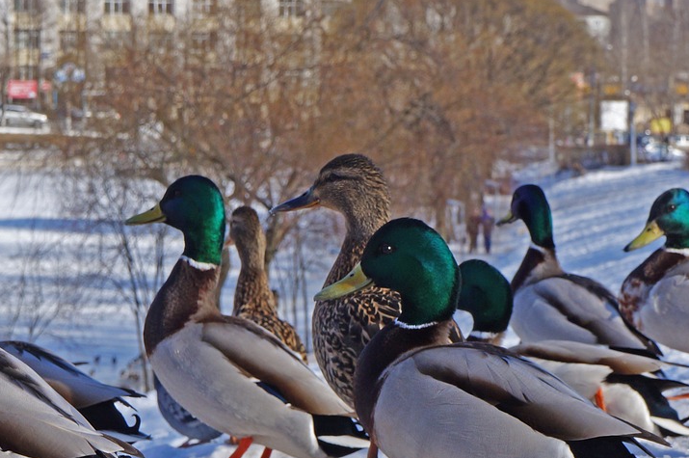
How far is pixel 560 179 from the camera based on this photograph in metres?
50.6

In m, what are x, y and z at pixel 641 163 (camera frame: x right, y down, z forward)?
(12.26, -2.72, 57.15)

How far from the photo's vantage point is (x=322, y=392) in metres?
5.65

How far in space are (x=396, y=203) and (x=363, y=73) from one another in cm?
305

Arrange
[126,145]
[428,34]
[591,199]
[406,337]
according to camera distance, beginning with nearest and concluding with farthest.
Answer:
[406,337], [126,145], [428,34], [591,199]

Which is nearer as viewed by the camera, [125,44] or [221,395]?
[221,395]

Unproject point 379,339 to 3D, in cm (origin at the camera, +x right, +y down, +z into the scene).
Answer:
(12, 37, 466)

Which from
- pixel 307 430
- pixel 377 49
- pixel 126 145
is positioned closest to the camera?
pixel 307 430

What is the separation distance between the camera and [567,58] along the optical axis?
55.4 m

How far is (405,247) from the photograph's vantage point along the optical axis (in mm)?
4710

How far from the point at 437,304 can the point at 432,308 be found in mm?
21

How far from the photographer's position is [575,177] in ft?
162

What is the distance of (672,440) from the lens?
244 inches

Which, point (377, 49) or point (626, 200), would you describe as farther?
point (626, 200)

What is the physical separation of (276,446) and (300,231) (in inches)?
485

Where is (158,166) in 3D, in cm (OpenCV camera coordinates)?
(-224, -75, 1704)

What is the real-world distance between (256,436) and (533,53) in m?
42.5

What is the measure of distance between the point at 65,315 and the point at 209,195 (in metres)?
11.1

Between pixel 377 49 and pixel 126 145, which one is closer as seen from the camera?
pixel 126 145

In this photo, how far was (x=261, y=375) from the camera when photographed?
5.68 meters

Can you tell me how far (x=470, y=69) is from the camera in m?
28.7

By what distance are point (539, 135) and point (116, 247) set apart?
22.3 m

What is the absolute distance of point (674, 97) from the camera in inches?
2666
